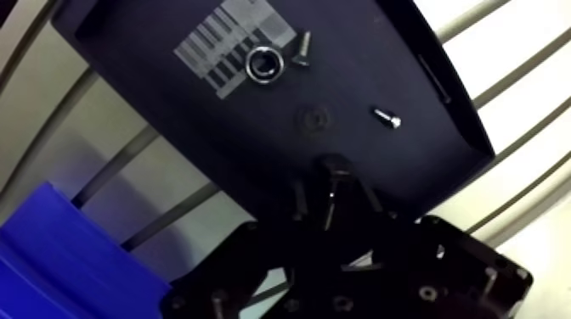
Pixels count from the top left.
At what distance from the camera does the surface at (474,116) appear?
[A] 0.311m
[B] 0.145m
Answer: [B] 0.145m
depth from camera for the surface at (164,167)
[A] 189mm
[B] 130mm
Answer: [A] 189mm
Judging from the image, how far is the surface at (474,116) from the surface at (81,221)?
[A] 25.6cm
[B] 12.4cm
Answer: [A] 25.6cm
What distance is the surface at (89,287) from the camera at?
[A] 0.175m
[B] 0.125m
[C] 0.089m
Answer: [A] 0.175m
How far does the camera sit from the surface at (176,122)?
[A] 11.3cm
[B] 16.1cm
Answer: [B] 16.1cm
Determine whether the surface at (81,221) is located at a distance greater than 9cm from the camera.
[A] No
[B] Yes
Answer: [B] Yes
